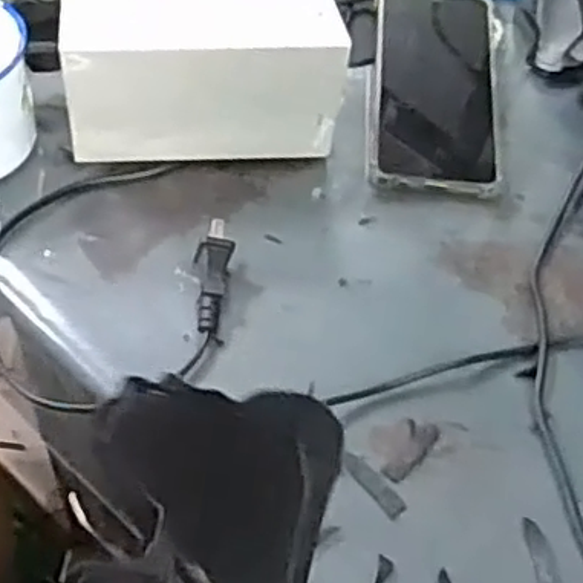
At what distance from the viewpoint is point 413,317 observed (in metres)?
0.521

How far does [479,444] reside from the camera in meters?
0.474

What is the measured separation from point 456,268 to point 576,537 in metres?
0.164

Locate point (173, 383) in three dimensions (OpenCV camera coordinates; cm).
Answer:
(-3.4, 2.6, 26.2)

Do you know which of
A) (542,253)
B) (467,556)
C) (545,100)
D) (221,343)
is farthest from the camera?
(545,100)

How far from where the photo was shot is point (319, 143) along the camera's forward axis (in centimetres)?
56.1

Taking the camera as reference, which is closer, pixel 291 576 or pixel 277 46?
pixel 291 576

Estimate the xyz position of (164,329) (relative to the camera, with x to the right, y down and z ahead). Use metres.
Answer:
(-0.069, 0.020, 0.494)

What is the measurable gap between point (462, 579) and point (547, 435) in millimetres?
90

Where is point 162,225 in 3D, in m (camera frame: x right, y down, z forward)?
(-0.076, -0.039, 0.532)

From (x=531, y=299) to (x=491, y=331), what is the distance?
3.0cm

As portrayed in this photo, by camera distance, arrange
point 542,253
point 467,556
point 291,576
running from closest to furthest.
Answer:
point 291,576, point 467,556, point 542,253

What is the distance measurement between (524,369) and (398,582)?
0.136m

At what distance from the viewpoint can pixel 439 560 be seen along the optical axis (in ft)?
1.439

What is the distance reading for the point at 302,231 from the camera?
54.2 cm

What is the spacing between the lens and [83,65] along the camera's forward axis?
489 mm

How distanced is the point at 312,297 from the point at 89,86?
0.172 m

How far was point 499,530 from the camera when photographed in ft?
1.480

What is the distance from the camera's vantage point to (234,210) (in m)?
0.545

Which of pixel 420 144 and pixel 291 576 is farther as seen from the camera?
pixel 420 144

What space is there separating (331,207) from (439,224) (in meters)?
0.066

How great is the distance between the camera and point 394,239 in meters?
0.547
